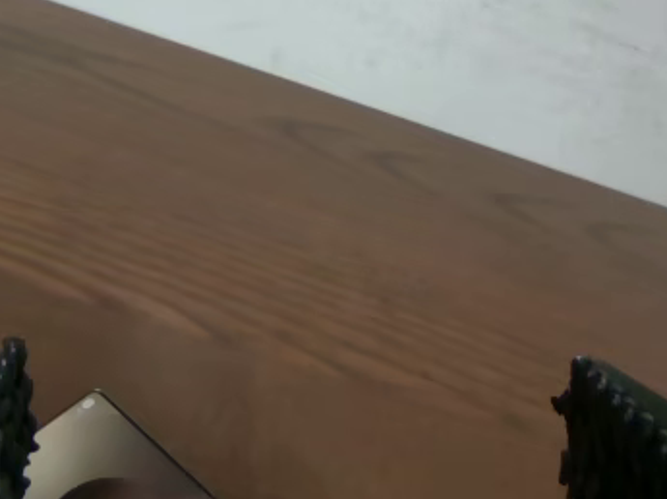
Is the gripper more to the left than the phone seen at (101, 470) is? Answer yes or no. No.
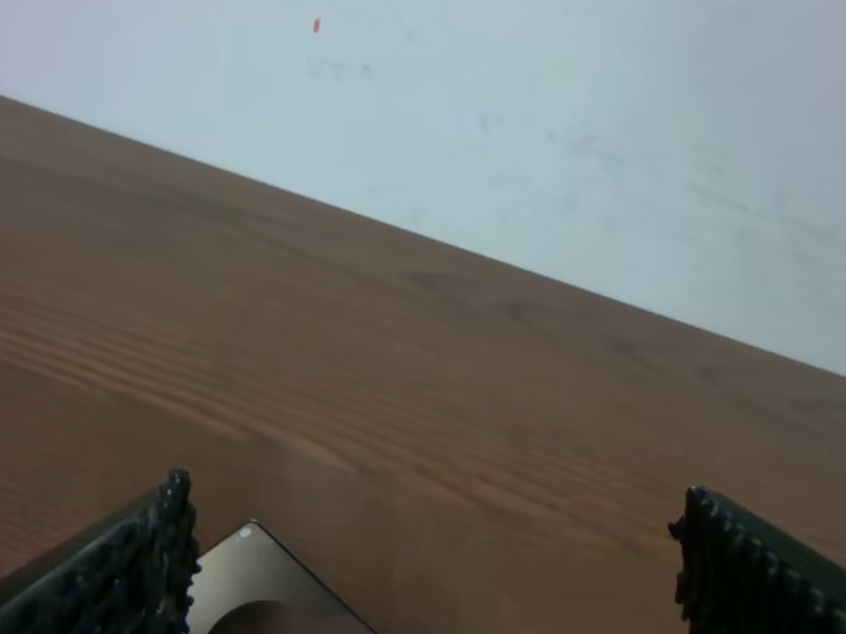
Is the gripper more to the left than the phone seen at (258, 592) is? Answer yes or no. No.
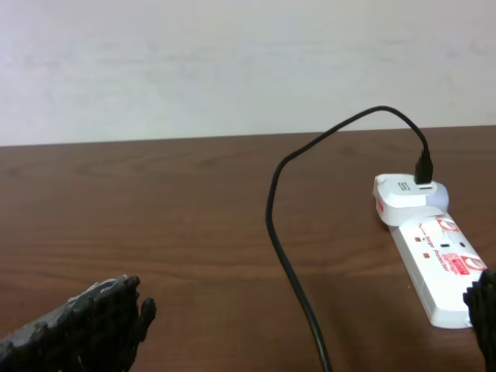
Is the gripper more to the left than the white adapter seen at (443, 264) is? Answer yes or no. Yes.
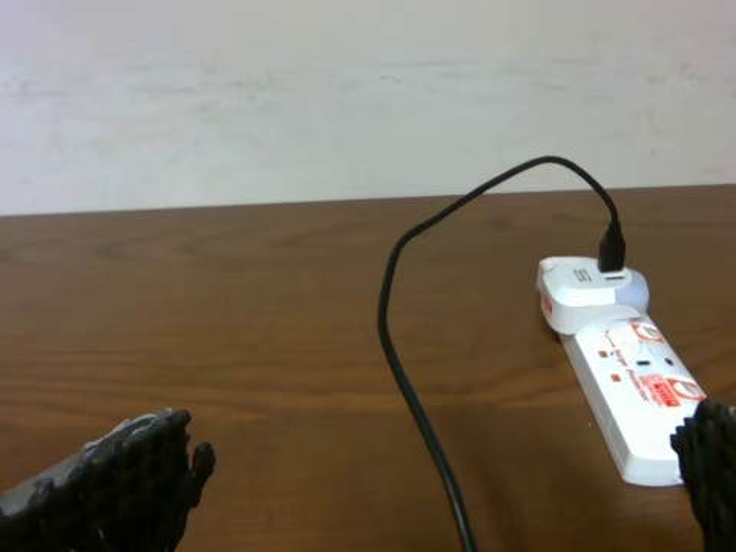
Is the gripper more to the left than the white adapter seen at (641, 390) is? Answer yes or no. Yes.
